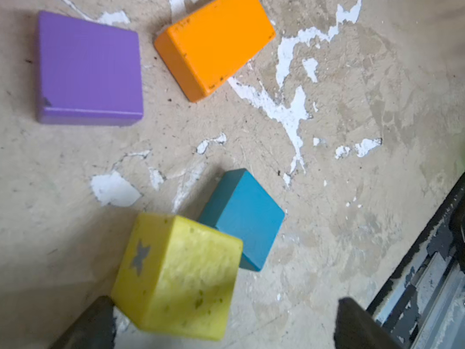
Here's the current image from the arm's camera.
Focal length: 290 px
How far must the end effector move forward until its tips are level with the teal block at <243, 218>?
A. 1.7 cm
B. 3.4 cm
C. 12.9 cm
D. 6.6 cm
B.
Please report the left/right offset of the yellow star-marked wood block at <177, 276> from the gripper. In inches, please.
0.5 in to the left
